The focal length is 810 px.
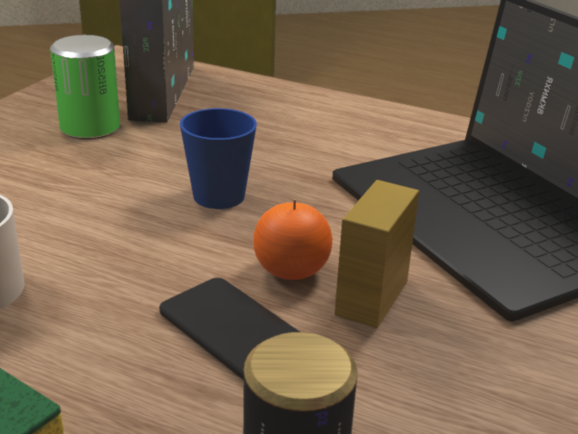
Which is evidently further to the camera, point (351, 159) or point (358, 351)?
point (351, 159)

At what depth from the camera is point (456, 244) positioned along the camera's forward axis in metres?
0.80

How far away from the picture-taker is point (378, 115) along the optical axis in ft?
3.60

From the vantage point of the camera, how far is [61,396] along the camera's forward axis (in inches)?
24.13

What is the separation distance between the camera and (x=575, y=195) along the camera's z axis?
2.864 feet

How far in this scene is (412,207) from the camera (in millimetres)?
701

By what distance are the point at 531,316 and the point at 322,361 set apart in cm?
31.6

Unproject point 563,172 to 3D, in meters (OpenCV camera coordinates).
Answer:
(0.301, -0.049, 0.884)

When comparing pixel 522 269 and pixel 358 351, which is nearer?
pixel 358 351

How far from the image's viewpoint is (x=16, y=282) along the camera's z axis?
0.71 metres

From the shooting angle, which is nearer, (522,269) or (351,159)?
(522,269)

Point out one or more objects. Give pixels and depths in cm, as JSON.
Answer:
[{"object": "laptop", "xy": [552, 164], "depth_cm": 89.6}, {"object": "box", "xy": [375, 252], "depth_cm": 66.1}, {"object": "cup", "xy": [218, 157], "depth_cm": 82.2}]

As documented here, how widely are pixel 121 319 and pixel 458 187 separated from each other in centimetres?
40.8

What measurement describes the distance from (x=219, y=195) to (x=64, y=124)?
26.2cm

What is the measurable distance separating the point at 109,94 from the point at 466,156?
0.44 metres

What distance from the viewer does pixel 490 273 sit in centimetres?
75.5

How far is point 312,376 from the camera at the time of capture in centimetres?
46.0

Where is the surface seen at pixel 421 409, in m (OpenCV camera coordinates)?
(0.101, 0.146, 0.614)
